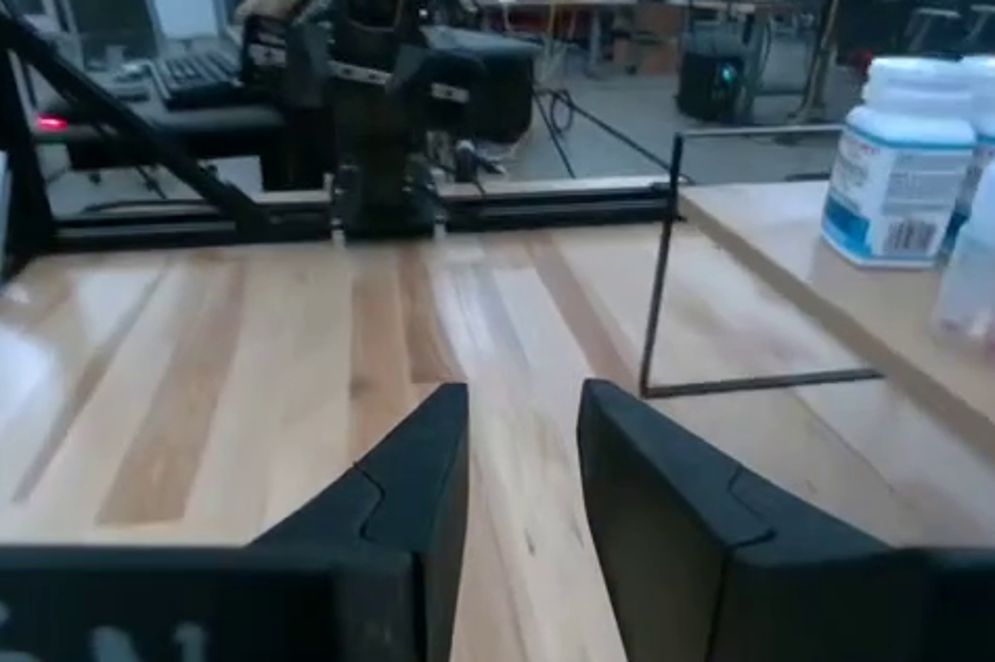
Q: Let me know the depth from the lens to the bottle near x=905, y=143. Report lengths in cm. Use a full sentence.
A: The estimated depth of the bottle near x=905, y=143 from the camera is 30 centimeters.
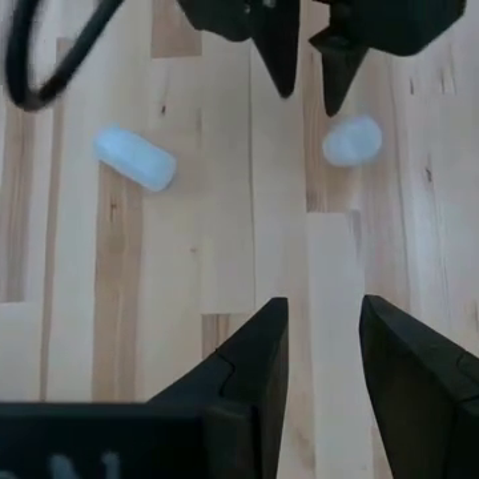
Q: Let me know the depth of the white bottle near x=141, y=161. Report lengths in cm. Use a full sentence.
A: The estimated depth of the white bottle near x=141, y=161 from the camera is 34 centimeters.
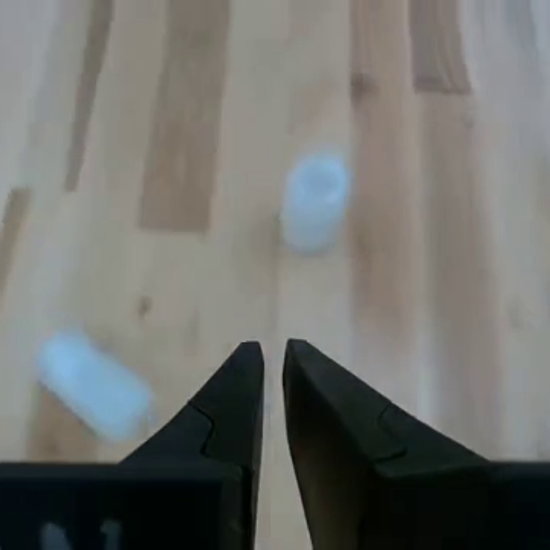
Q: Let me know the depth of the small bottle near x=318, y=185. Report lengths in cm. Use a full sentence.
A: The estimated depth of the small bottle near x=318, y=185 from the camera is 25 centimeters.
